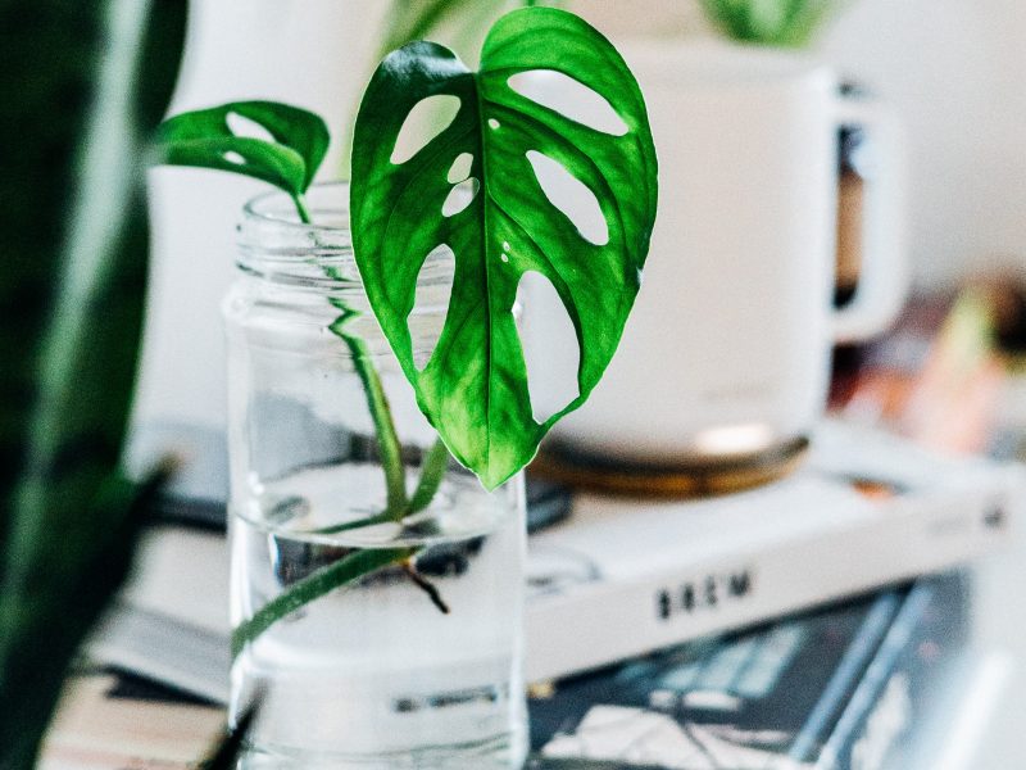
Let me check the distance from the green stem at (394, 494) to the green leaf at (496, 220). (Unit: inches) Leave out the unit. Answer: 3.0
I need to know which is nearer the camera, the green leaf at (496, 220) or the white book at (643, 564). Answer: green leaf
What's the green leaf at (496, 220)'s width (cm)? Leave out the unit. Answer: 5.9
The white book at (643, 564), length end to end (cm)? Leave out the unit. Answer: 26.6
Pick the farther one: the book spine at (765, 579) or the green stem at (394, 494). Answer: book spine
